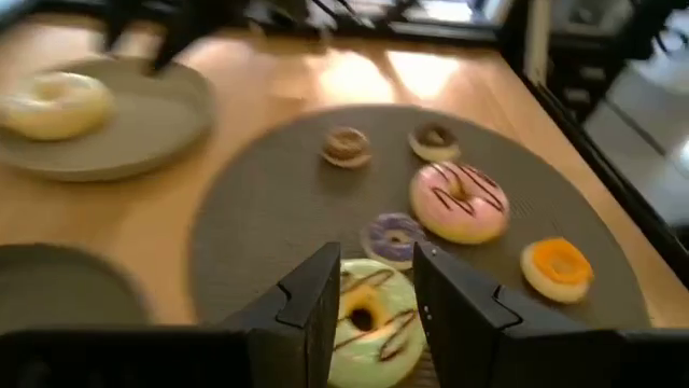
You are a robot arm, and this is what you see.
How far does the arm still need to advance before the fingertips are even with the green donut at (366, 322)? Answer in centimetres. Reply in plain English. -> Still 7.7 cm.
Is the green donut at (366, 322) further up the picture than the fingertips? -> No.
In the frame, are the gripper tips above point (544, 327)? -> Yes.
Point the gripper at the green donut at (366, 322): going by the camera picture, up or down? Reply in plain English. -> Down, as the camera sees it.
